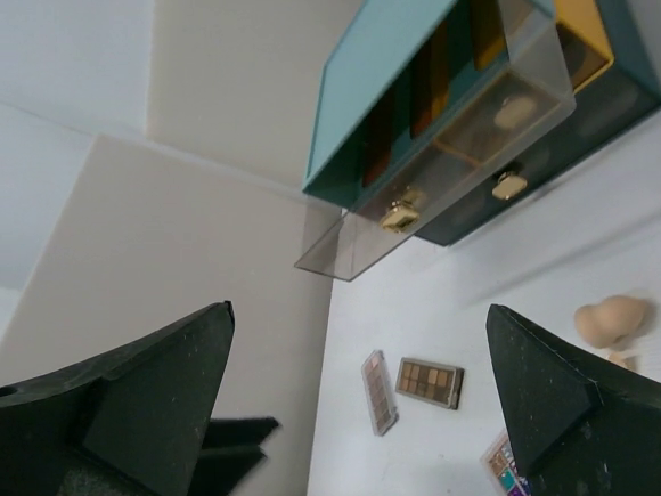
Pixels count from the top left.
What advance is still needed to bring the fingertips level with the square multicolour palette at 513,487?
2.9 centimetres

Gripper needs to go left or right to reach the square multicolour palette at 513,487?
Right

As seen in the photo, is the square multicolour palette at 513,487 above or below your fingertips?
Below

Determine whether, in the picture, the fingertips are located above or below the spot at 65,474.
Above

